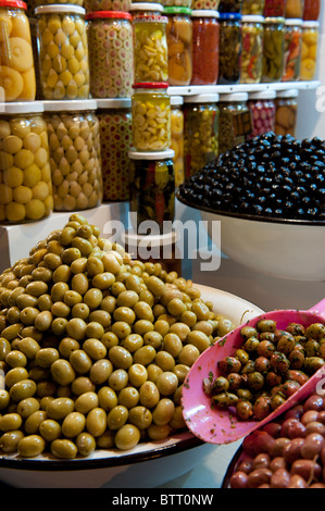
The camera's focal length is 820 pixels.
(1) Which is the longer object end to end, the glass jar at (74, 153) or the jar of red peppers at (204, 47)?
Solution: the glass jar
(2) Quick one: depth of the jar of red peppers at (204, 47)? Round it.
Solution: 1.6m
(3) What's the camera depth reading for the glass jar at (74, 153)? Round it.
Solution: 1.4m
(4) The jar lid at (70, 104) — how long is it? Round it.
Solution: 0.1m
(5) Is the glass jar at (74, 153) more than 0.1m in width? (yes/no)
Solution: no
